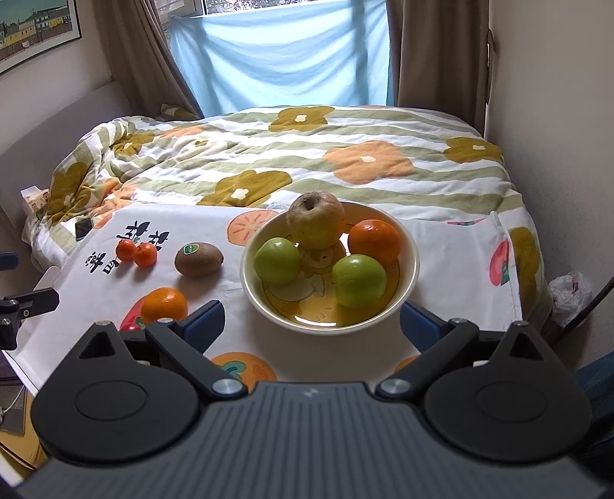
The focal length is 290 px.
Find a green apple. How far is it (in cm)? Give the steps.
Pixel: (359, 278)
Endpoints: (354, 254), (365, 304)
Size in the image = sqrt((365 - 354)^2 + (304 - 254)^2) = 51 px
True size ≈ 5.1 cm
Depth = focal length * true size / size in the image = 290 * 5.1 / 51 = 29.0 cm
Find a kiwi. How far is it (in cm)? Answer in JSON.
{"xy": [197, 258], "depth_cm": 34.0}
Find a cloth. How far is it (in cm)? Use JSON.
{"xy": [325, 51], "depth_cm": 133.4}
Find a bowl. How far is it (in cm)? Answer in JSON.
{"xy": [357, 212], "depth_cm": 37.9}
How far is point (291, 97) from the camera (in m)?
1.540
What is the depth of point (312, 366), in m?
0.259
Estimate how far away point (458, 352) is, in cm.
7.0
